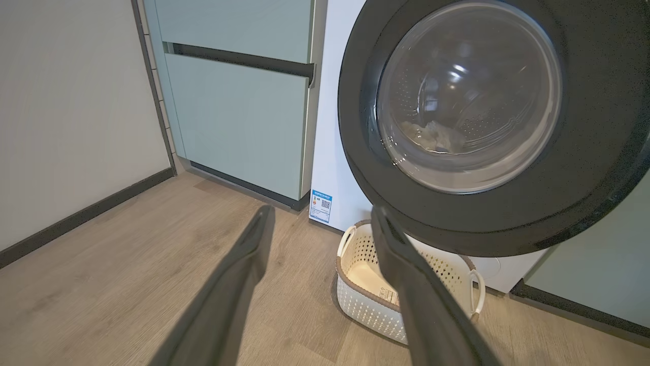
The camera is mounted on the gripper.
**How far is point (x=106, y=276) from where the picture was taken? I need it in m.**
About 0.661 metres.

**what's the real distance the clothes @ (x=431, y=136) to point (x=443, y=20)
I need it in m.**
About 0.222 metres.

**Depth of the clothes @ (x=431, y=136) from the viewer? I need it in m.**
About 0.545 metres.

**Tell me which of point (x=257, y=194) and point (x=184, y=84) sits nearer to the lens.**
Point (x=184, y=84).

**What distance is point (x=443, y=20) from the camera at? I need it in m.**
About 0.440 metres.

